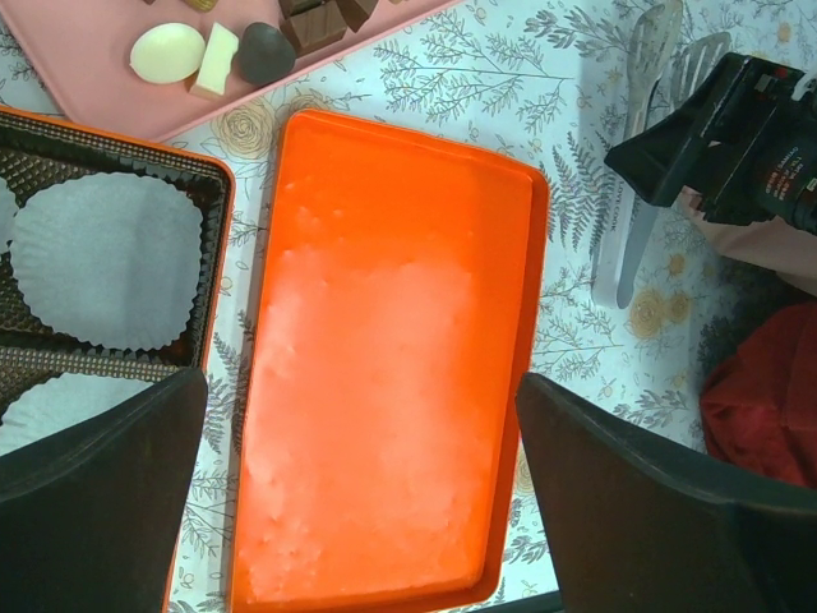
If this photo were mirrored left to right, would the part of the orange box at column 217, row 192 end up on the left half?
no
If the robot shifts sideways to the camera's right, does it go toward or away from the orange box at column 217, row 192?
away from
